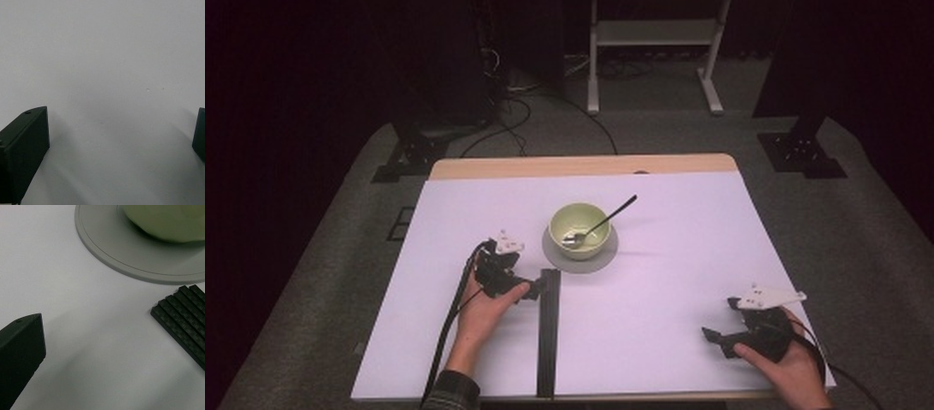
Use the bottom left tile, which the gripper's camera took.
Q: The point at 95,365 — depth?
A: 11.1cm
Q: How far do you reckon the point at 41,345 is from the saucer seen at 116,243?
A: 10.1cm
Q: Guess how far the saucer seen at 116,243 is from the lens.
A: 14.9cm
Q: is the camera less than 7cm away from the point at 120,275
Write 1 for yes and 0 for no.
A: 0
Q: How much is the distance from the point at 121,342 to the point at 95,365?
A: 2.1cm
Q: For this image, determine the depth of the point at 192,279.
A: 13.0cm
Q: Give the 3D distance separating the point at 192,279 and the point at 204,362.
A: 5.9cm
